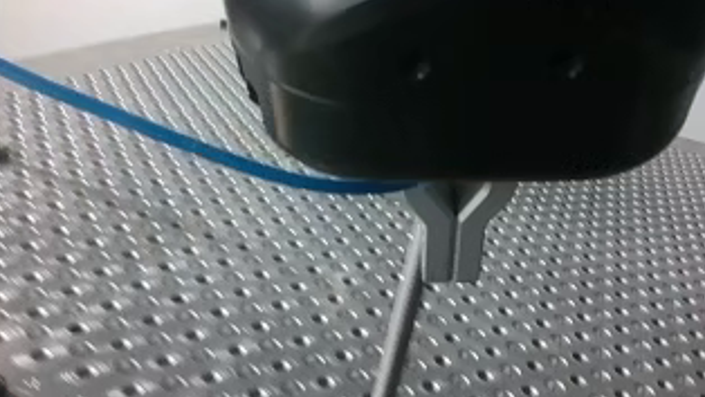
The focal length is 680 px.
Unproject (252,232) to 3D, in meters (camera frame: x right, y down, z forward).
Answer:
(-0.055, 0.019, 0.382)

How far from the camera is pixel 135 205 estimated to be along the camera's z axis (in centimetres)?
39.1

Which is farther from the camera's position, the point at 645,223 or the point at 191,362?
the point at 645,223

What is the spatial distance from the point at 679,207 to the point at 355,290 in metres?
0.338

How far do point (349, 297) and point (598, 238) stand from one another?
20.9cm

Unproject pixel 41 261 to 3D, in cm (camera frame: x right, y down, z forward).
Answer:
(-14.2, 2.9, 32.3)

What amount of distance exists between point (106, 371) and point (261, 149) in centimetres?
26.4

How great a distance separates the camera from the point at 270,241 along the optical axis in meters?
0.377

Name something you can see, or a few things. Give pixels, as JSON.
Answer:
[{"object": "cable", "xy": [140, 128]}]

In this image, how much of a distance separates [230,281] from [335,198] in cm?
12.7

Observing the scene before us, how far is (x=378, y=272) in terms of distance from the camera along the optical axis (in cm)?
36.5

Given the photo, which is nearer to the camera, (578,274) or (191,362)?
(191,362)

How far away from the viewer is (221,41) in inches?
30.91

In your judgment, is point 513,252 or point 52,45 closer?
point 513,252

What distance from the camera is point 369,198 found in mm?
453

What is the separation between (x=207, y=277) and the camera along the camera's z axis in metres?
0.333

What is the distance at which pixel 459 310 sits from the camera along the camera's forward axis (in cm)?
34.1

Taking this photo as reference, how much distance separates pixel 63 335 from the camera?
276 mm
